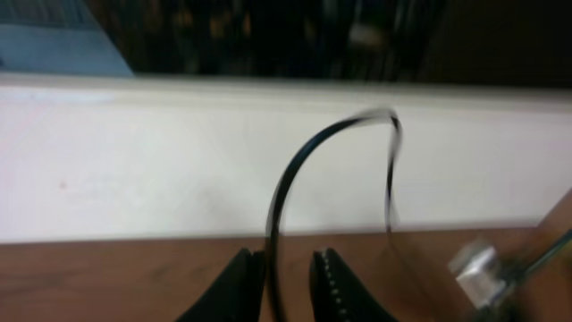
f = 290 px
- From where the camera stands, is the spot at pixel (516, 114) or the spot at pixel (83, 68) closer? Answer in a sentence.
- From the camera's viewpoint, the closer of the spot at pixel (516, 114) and the spot at pixel (83, 68) is the spot at pixel (83, 68).
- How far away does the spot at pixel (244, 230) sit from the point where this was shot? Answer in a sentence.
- The distance from the camera to the spot at pixel (244, 230) is 720 millimetres.
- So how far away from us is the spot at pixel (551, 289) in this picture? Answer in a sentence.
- The depth of the spot at pixel (551, 289) is 698 millimetres.
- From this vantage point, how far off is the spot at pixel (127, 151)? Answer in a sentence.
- The distance between the lens and the spot at pixel (127, 151) is 547 millimetres.
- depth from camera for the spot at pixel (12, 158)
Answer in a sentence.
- The camera sees the spot at pixel (12, 158) at a depth of 525 millimetres.
